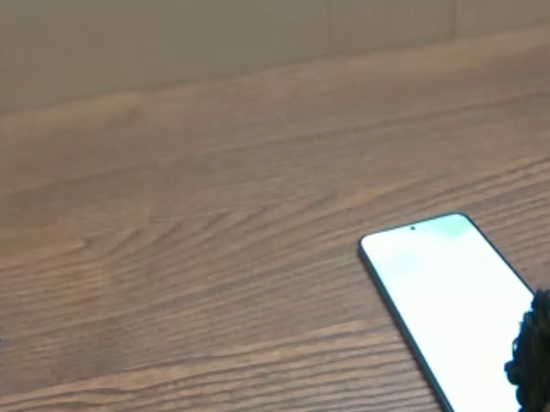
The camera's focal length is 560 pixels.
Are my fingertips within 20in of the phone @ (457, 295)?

yes

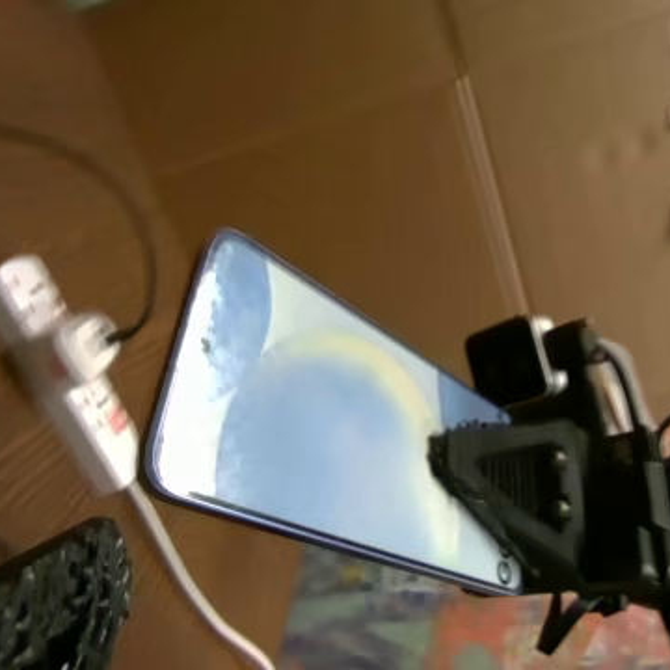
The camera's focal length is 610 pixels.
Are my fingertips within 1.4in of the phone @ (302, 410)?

no

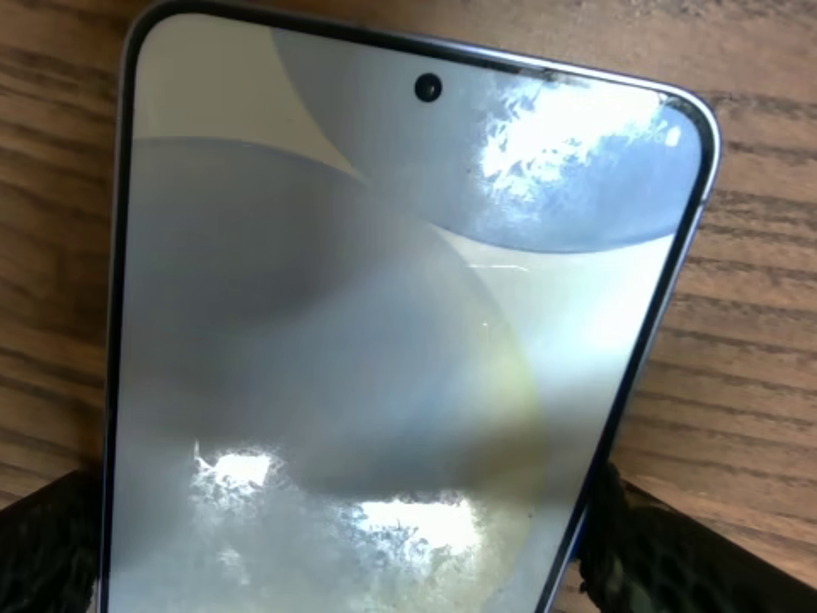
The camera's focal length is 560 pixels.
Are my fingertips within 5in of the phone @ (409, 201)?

yes

